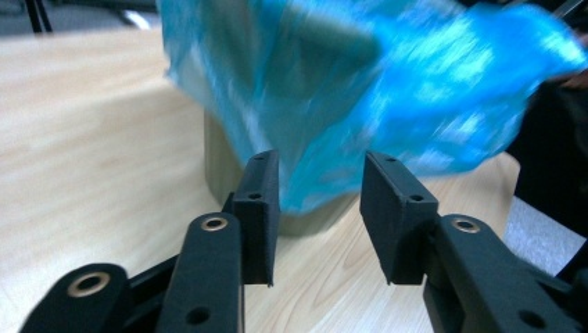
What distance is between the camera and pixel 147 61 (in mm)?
421

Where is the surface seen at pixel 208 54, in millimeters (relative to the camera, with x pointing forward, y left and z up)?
(176, 50, 66)

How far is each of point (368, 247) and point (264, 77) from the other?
212 millimetres

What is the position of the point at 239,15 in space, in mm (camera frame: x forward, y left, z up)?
(148, 27, 75)

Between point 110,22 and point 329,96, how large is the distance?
6.306ft

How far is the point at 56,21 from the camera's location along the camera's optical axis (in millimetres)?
1467

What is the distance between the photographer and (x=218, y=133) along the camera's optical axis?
233 millimetres

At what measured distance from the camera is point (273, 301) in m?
0.24

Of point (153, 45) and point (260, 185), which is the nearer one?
point (260, 185)

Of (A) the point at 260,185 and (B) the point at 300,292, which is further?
(B) the point at 300,292

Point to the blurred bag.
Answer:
(431, 90)

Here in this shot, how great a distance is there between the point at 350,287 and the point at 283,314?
6.6 cm

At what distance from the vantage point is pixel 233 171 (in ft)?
0.81

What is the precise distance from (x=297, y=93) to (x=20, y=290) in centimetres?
22.1

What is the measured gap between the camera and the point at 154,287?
2.58 inches

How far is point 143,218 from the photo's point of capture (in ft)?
0.84

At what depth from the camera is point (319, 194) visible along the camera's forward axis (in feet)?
0.62

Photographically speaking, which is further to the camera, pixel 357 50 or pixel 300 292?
pixel 300 292
